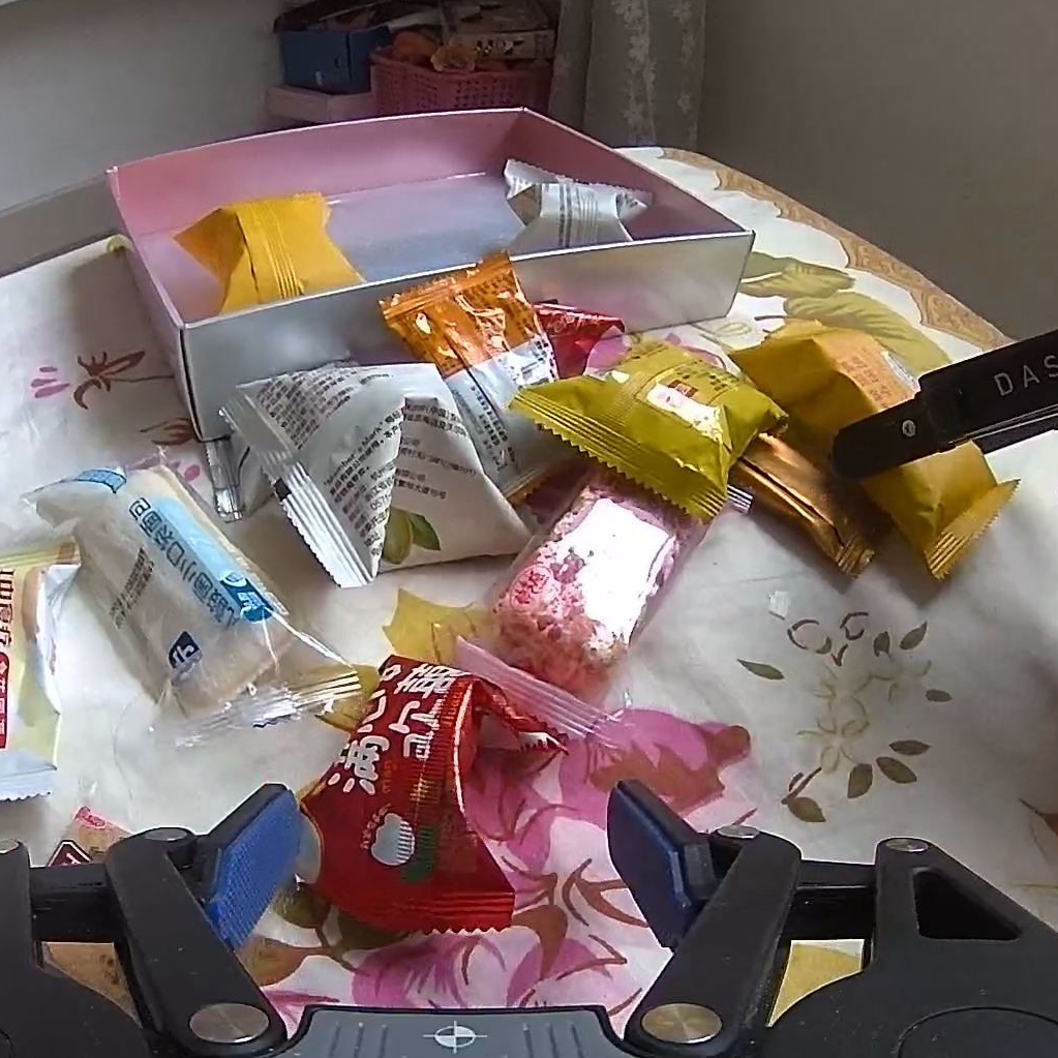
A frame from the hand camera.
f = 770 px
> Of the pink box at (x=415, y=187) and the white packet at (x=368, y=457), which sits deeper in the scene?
The pink box.
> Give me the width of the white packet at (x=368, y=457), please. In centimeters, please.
5.3 cm.
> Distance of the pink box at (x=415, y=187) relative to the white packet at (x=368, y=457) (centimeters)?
29.2 cm.
